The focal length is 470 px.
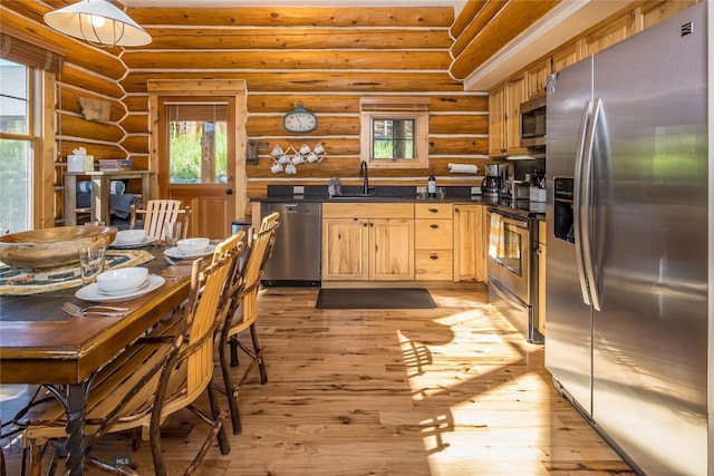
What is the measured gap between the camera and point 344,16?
5.51 metres

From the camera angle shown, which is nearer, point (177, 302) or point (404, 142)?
point (177, 302)

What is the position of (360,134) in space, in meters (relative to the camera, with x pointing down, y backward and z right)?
(-1.28, -5.77, 0.05)

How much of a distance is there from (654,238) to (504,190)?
3.79 meters

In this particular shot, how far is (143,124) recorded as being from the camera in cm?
582

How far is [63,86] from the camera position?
4547 millimetres

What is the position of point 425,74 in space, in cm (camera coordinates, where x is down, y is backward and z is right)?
(-199, -568, 83)

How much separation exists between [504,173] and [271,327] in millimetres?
3272

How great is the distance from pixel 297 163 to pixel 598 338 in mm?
4246

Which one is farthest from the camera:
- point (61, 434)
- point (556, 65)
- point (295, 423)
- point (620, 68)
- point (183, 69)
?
point (183, 69)

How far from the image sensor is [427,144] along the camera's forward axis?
579cm

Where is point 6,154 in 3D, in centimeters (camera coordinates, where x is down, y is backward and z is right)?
(-71, -398, -298)

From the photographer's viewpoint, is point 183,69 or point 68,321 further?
point 183,69

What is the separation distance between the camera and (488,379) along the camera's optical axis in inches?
113

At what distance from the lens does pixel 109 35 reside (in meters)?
2.74

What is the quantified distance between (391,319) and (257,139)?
2959 mm

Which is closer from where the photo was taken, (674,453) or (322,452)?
(674,453)

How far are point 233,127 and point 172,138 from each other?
80cm

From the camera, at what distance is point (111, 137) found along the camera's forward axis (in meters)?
5.55

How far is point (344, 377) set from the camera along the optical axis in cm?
290

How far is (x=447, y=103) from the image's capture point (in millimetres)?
5746

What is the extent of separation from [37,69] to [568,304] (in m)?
4.68

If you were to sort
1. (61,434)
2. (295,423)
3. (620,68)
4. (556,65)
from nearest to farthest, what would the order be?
(61,434) < (620,68) < (295,423) < (556,65)
